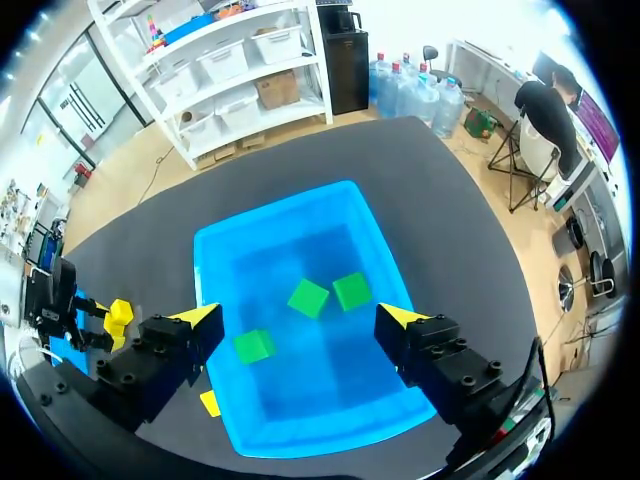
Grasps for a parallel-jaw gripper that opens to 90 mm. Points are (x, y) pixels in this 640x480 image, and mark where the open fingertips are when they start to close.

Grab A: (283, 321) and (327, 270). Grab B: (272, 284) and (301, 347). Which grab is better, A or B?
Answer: A

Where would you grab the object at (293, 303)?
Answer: [[291, 289], [334, 313]]

